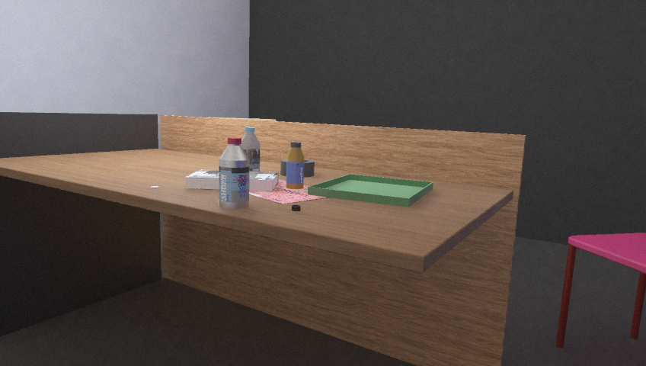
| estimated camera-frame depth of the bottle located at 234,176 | 0.95 metres |
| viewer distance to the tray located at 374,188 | 1.26 metres |
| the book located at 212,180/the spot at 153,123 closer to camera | the book located at 212,180 |
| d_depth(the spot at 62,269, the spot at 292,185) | 0.68 metres |
